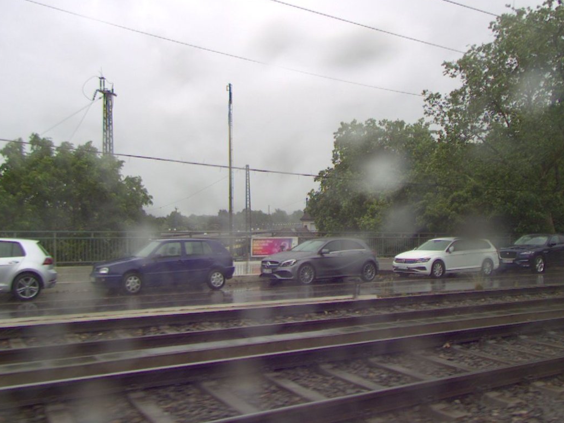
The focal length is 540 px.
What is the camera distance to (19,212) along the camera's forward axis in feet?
72.2

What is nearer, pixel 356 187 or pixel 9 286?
pixel 9 286

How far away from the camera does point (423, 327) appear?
748cm

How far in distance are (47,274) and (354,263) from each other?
9.46m

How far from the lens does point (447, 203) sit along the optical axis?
32.2 meters

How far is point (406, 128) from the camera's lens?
64074 mm

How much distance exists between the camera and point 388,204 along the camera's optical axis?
3619 centimetres

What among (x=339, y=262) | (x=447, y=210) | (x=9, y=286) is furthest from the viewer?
(x=447, y=210)

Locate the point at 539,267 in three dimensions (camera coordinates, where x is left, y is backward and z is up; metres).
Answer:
(-10.73, -22.76, -2.25)

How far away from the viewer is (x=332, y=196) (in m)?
70.2

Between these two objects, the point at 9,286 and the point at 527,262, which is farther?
the point at 527,262

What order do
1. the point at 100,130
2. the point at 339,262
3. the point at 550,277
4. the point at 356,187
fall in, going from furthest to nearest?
1. the point at 356,187
2. the point at 100,130
3. the point at 339,262
4. the point at 550,277

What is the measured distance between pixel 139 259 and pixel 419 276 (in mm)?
10343

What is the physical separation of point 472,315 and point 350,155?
187 ft

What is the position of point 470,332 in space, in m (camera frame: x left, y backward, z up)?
(-2.43, -6.99, -1.51)

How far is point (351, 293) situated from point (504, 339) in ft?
13.4

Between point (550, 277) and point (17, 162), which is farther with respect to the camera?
point (17, 162)

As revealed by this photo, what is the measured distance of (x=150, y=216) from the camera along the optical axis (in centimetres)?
2728

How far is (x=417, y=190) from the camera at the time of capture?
36.5 m

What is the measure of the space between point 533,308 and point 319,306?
3.48 m

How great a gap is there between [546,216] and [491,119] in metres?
8.77

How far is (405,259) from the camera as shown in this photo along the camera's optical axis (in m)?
19.7

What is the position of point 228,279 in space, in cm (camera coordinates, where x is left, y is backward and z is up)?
(167, -1679, -205)
